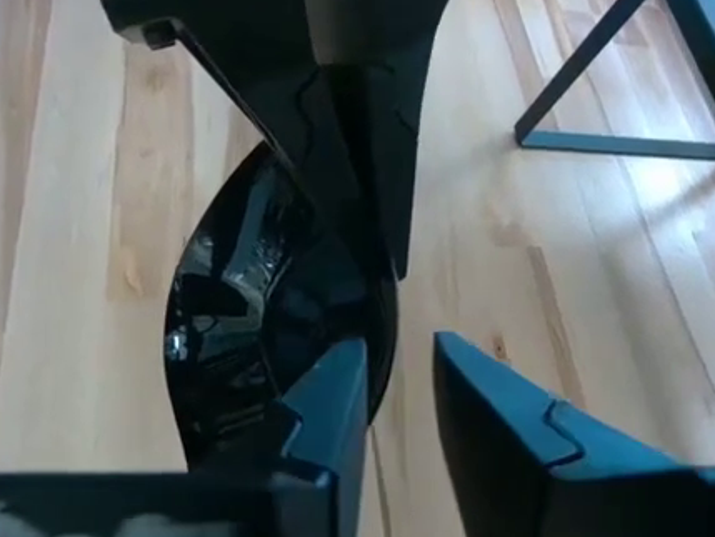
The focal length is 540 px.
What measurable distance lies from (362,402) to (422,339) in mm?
222

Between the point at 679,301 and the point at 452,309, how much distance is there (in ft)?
0.554

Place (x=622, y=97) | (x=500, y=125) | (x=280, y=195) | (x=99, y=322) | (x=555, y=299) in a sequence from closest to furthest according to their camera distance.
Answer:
(x=280, y=195), (x=99, y=322), (x=555, y=299), (x=500, y=125), (x=622, y=97)

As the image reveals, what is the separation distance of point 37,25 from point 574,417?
38.5 cm

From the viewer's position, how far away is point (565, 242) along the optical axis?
362mm

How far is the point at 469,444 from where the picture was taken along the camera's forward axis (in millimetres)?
83

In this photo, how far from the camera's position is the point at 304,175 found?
0.109 m

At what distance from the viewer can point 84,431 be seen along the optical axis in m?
0.246

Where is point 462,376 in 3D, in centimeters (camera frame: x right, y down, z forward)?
(1.6, 1.7, 8.5)

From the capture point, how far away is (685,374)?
0.343 m

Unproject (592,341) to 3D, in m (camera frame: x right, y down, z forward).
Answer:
(0.145, 0.045, 0.335)

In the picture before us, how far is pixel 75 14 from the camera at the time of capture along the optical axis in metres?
0.343

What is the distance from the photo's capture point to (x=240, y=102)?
0.332ft

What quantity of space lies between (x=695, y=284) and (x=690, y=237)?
39 millimetres

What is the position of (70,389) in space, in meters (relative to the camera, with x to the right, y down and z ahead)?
(-0.134, 0.056, 0.252)

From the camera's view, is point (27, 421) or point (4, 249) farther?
point (4, 249)

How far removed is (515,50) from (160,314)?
0.339m

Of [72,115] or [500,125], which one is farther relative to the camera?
[500,125]

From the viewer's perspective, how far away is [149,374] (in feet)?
0.864

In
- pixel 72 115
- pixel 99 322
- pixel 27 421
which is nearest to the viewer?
pixel 27 421

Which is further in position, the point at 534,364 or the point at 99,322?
the point at 534,364

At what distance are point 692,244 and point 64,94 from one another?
43.1 centimetres

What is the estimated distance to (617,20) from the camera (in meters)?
0.292
